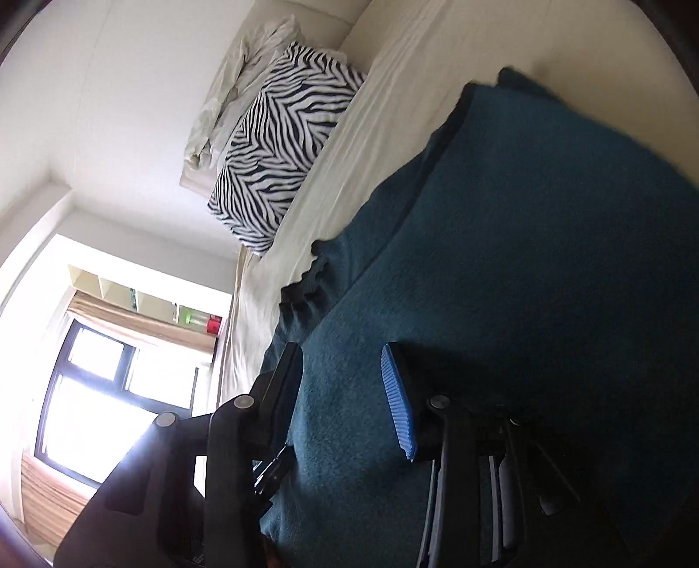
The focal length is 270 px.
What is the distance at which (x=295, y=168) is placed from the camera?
1.841ft

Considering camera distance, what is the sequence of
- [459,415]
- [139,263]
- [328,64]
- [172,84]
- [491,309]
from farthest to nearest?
[139,263] → [172,84] → [328,64] → [491,309] → [459,415]

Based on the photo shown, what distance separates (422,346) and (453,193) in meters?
0.07

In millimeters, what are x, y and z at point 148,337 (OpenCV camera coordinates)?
(-1782, 526, 2006)

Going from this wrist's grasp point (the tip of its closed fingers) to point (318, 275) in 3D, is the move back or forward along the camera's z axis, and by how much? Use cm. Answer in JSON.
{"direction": "forward", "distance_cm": 10.9}

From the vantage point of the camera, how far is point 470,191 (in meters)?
0.11

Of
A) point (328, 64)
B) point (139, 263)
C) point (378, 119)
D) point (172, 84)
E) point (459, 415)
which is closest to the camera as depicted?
point (459, 415)

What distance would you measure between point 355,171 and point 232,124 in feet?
2.07

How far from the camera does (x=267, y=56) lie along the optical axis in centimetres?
53.4

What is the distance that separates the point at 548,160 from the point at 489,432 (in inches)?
3.91

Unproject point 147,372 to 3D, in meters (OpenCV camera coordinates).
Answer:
(-1.847, 0.880, 1.984)

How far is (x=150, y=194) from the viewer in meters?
1.62

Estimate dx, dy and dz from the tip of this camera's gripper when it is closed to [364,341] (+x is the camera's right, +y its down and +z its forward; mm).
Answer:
(12, -3, 18)

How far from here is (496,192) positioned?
0.314 ft

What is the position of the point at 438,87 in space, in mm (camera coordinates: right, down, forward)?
(75, -148, 159)

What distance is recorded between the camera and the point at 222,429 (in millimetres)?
60

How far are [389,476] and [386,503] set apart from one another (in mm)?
15

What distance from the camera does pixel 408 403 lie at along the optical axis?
77mm

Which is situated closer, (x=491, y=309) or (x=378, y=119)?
(x=491, y=309)

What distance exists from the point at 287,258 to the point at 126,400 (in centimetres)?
251.5

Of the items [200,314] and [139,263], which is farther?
[200,314]

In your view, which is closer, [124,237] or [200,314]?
[124,237]

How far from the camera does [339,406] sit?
148 millimetres

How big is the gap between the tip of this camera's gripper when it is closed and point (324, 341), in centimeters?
5.7

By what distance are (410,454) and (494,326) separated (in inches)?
2.08

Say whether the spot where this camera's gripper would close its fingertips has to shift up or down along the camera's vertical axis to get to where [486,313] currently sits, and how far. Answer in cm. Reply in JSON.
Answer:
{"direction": "up", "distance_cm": 2.4}

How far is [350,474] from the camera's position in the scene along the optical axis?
0.12 metres
